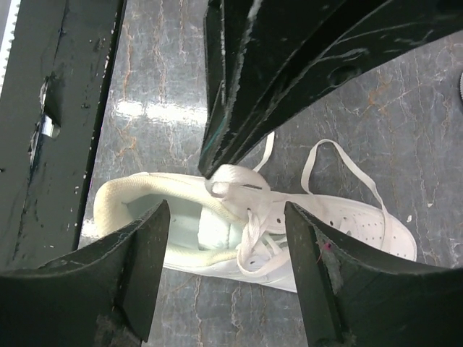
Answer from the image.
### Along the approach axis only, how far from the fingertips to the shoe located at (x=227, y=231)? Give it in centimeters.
3.1 centimeters

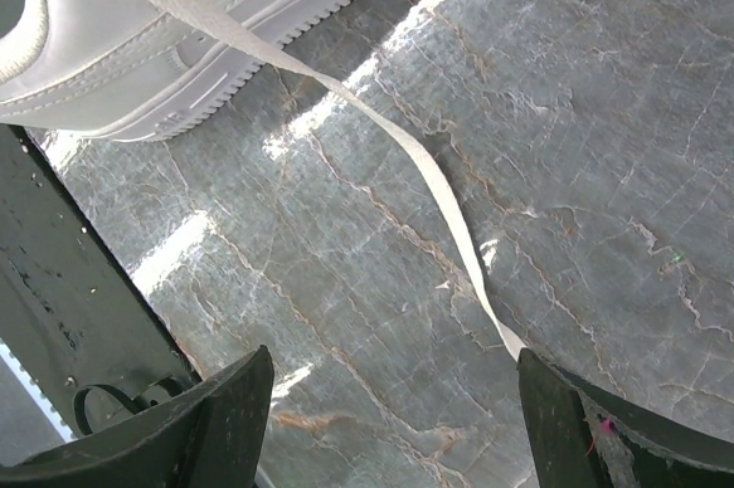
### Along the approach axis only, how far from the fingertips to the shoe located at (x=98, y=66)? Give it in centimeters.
7.1 centimeters

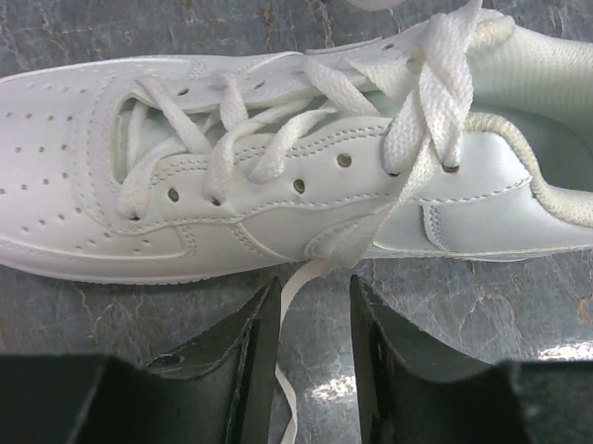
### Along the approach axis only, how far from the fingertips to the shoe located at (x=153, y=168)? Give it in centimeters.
0.6 centimeters

